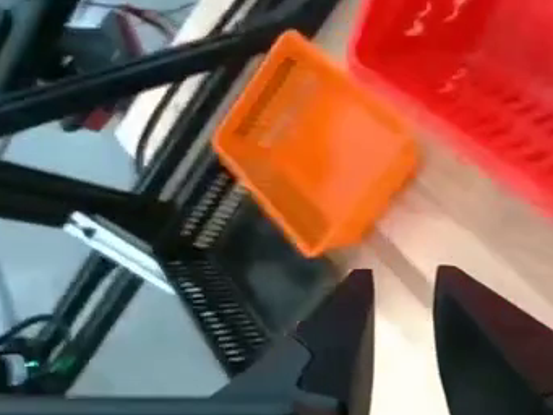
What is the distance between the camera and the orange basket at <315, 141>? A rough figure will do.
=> 43 cm.
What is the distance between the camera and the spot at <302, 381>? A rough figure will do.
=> 6 cm.
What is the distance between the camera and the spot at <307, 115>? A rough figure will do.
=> 44 cm.
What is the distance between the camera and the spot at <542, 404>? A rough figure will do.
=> 6 cm.
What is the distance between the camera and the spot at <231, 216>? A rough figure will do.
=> 48 cm.
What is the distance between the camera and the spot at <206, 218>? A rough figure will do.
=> 48 cm.
